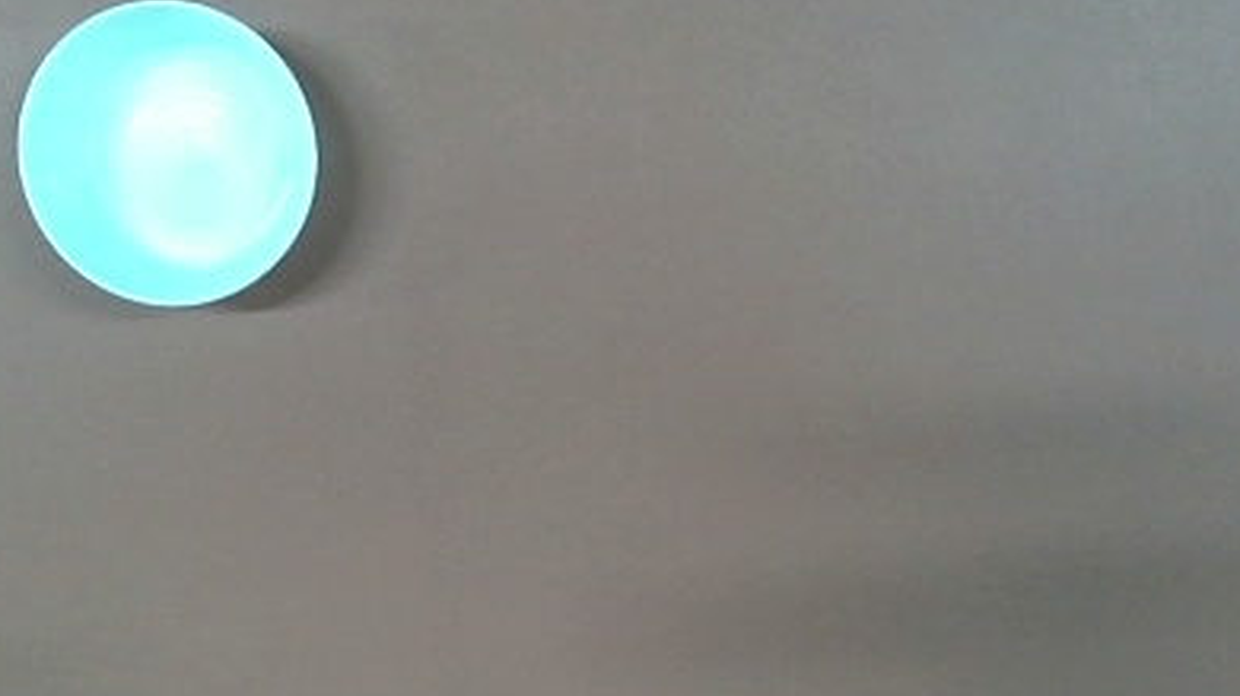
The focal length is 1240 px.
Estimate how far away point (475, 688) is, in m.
0.574
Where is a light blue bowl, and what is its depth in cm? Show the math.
Location: (166, 150)
Opposite edges: (168, 1), (168, 303)
Size in the image = 303 − 1 = 302 px
Actual size ≈ 12.3 cm
Distance = focal length × actual size ÷ size in the image = 1240 × 12.3 ÷ 302 = 50.5 cm
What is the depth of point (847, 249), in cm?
53.6
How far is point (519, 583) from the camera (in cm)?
56.5
